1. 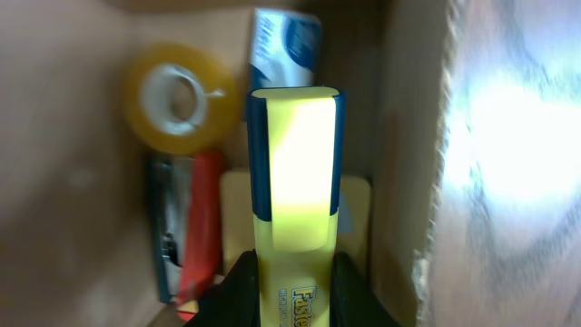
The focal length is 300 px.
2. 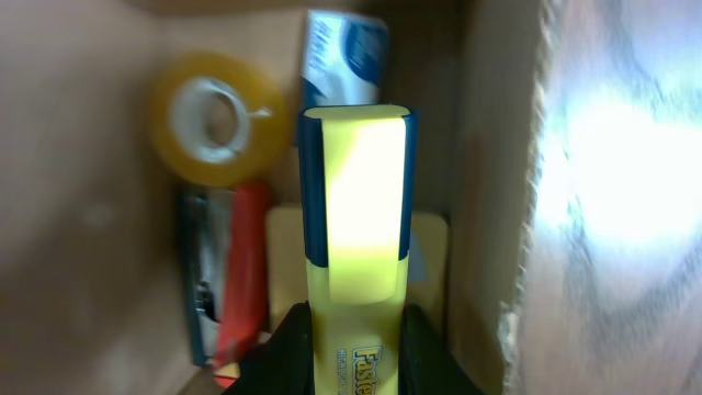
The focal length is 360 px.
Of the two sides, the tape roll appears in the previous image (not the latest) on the left.
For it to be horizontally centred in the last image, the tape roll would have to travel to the right.
